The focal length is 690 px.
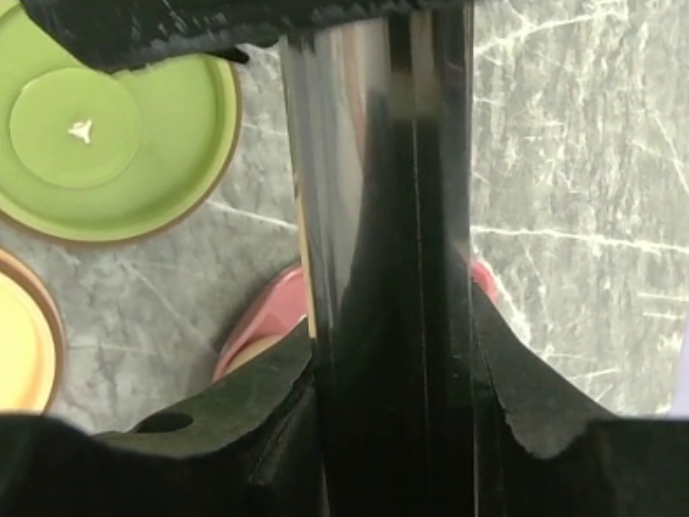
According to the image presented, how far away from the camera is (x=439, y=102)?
7.2 centimetres

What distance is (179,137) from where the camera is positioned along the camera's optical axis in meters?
0.300

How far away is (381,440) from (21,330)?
0.797 feet

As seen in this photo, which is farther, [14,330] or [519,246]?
[519,246]

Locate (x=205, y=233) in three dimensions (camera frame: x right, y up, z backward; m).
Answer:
(-0.064, 0.012, -0.334)

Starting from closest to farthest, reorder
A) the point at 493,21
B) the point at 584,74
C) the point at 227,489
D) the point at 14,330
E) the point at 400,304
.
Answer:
1. the point at 227,489
2. the point at 400,304
3. the point at 14,330
4. the point at 493,21
5. the point at 584,74

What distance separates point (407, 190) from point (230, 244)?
0.898 feet

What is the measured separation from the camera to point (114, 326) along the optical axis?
1.066 ft

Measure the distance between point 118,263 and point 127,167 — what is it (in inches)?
1.85

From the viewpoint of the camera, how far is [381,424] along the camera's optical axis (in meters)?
0.087

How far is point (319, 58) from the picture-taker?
7.3cm

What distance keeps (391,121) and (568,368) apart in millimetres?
503

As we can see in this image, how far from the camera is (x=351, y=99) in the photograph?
7.3 centimetres

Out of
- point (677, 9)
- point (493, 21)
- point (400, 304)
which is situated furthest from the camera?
point (677, 9)

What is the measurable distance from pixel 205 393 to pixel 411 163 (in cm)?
4.0

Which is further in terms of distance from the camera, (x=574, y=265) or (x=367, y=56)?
(x=574, y=265)

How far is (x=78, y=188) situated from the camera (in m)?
0.285

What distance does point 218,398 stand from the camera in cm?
8.7

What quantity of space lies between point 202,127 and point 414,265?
242 millimetres

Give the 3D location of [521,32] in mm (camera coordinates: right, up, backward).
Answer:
(107, 137, -399)

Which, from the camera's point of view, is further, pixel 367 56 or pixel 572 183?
pixel 572 183

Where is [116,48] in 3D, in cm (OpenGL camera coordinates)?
(-2.4, 2.2, -7.5)

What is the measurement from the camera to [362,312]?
0.082 m
